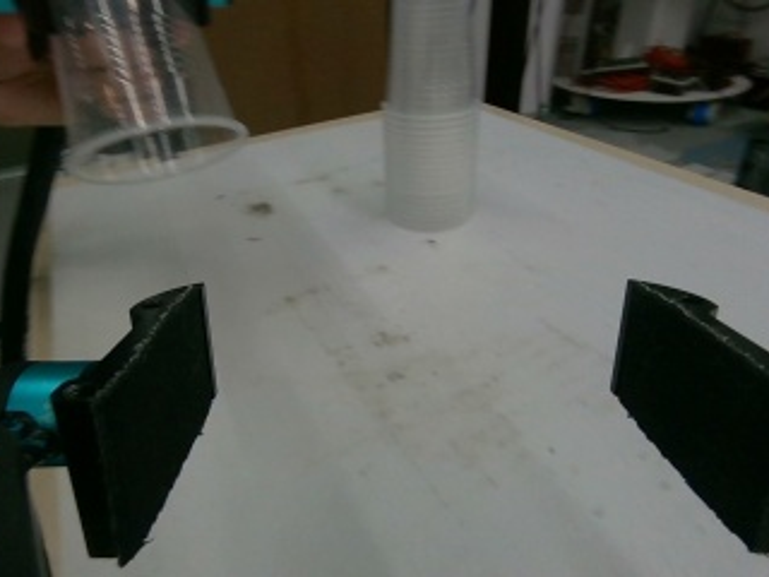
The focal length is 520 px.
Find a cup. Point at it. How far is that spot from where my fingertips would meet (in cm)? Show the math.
Where the fingertips would meet: at (398, 318), depth ~ 11.2 cm
Cup: at (130, 126), depth ~ 18.2 cm
Forward = object depth - fingertip depth = 18.2 - 11.2 = 7.0 cm
Right of the fingertips ~ -8.8 cm
Down from the fingertips ~ -6.3 cm
Distance = sqrt(forward**2 + right**2 + down**2) = sqrt(7.0**2 + (-8.8)**2 + (-6.3)**2) = 12.9 cm
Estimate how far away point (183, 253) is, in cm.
39.5
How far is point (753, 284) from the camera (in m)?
0.323
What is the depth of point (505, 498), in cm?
21.3
